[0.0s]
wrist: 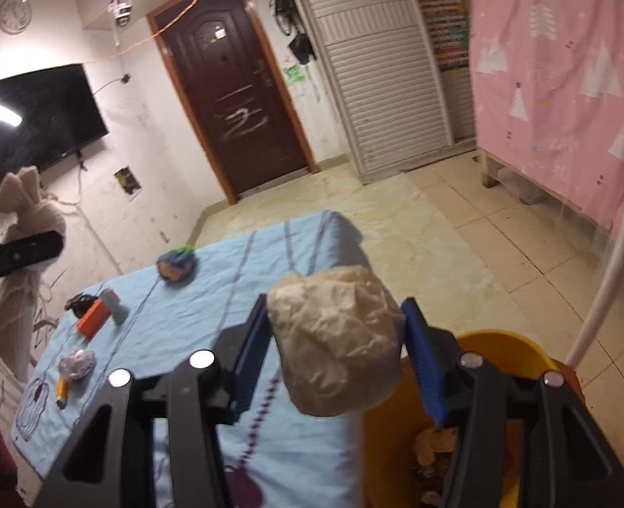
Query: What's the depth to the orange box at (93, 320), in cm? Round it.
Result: 35
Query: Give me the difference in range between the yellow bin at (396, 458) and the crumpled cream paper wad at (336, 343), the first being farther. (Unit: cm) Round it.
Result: 23
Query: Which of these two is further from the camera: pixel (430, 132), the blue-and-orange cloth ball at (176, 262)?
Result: pixel (430, 132)
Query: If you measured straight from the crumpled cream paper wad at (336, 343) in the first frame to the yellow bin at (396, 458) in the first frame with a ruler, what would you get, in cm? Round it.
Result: 36
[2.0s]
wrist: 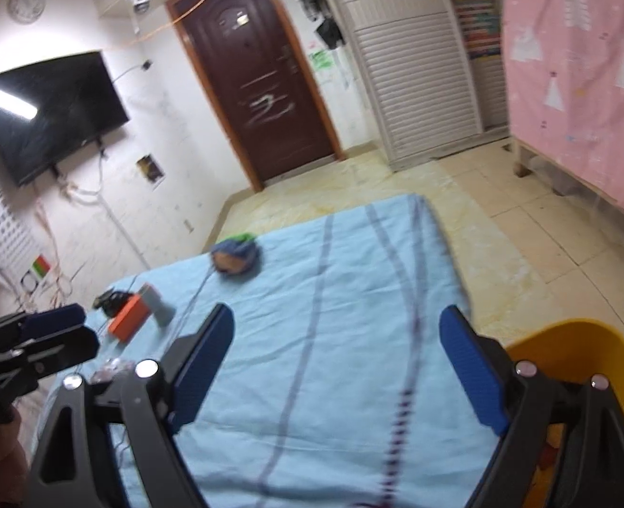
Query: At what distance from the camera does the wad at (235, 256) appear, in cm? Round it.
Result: 32
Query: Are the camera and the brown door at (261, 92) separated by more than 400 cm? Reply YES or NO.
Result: NO.
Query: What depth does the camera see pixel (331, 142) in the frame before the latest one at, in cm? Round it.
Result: 247
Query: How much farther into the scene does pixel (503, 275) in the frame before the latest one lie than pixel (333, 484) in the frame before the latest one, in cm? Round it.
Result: 89
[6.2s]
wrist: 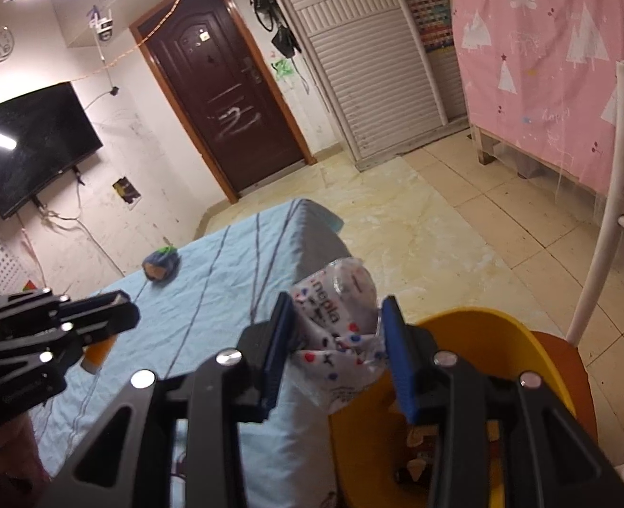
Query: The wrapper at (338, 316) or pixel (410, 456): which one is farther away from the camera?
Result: pixel (410, 456)
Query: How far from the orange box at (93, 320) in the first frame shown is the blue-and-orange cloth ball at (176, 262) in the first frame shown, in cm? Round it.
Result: 19
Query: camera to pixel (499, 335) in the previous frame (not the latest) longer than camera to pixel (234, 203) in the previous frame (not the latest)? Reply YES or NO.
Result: NO.
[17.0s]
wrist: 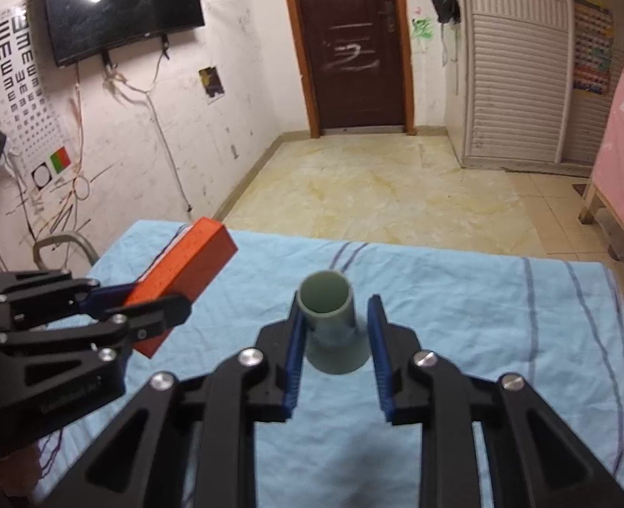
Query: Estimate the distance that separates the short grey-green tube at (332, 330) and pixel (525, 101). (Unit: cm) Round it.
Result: 195
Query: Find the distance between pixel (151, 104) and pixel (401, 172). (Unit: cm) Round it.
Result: 151
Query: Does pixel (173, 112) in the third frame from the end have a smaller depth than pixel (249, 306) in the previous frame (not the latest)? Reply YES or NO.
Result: NO.
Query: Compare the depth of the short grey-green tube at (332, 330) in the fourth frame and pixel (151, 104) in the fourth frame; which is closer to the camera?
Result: short grey-green tube at (332, 330) in the fourth frame
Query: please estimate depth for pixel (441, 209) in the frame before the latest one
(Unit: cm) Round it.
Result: 136
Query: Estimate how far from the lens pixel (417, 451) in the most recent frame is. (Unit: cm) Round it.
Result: 13
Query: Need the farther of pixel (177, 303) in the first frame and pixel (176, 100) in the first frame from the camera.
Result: pixel (176, 100) in the first frame
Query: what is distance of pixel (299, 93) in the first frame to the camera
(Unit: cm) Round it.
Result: 219
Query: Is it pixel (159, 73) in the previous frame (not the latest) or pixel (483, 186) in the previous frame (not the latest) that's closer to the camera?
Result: pixel (483, 186) in the previous frame (not the latest)
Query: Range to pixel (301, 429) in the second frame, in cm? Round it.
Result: 17
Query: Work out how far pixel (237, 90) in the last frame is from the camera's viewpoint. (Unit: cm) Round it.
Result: 174
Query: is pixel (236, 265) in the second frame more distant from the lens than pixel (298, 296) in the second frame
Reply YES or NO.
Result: YES.
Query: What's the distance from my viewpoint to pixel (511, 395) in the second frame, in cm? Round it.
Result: 6
